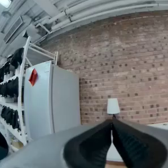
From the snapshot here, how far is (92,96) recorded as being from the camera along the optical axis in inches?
48.55

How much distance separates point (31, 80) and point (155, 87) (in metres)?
1.456

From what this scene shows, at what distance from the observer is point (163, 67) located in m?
0.759

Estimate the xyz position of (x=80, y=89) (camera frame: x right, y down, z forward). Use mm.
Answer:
(-58, 83, 1347)

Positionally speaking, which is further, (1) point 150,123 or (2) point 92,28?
(2) point 92,28

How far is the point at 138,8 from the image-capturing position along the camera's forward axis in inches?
37.49

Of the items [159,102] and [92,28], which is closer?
[159,102]

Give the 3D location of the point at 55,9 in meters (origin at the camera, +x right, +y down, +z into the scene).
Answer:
(-0.654, -1.437, 1.367)

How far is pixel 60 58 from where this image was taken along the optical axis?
1.656 meters

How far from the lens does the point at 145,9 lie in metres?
0.888

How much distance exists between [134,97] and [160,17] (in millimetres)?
1387

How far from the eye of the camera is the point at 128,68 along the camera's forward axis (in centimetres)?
99.7

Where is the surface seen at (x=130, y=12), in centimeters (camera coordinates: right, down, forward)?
(72.6, -124.4, 102.6)

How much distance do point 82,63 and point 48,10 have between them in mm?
1256

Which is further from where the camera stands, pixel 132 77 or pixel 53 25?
pixel 53 25

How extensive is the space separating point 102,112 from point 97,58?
806 millimetres

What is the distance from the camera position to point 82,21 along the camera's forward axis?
4.893 feet

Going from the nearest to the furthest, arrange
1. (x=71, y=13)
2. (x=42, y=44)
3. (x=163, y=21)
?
(x=163, y=21)
(x=71, y=13)
(x=42, y=44)

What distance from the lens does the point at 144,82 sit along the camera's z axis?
0.880 metres

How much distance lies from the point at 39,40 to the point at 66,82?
1641 millimetres

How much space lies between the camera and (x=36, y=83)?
0.899 meters

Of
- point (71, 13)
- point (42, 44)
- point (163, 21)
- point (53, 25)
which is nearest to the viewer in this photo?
point (163, 21)

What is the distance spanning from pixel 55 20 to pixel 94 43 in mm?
858
